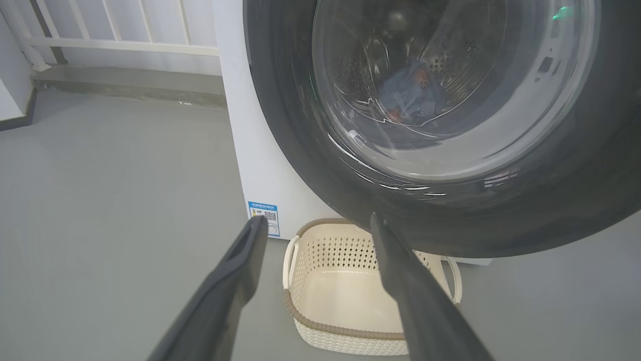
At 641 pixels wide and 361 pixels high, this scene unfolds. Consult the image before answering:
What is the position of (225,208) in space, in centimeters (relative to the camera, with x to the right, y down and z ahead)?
(-25.4, 7.5, 70.5)

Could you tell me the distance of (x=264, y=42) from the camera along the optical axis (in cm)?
32.3

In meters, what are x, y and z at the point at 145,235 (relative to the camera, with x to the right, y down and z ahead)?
(-0.418, 0.132, 0.627)

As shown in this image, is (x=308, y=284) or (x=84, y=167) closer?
(x=308, y=284)

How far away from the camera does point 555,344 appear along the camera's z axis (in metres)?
0.46

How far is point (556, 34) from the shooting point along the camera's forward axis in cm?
31.0

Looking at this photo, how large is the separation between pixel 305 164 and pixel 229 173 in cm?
45.9

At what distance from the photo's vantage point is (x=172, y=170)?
0.81 metres

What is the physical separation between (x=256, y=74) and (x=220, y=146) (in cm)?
62.1

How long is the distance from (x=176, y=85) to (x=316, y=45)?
0.95 metres

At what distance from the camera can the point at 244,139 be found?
464 mm

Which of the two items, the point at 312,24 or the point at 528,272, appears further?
the point at 528,272

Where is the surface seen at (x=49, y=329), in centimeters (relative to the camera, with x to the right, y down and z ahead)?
(-49.4, 27.2, 46.0)

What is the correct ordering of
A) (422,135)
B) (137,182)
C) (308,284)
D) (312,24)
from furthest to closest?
(137,182) → (308,284) → (422,135) → (312,24)

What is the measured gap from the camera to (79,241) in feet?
1.98

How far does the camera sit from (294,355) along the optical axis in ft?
1.46

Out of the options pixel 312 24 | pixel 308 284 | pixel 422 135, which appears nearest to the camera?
pixel 312 24

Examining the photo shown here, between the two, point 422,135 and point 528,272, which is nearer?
point 422,135

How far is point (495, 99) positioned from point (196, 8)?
1.03 meters

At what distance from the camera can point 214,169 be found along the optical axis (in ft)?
2.67

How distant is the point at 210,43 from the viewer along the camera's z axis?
3.314ft

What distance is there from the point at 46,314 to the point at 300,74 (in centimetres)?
64.8

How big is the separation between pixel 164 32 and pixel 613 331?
62.07 inches
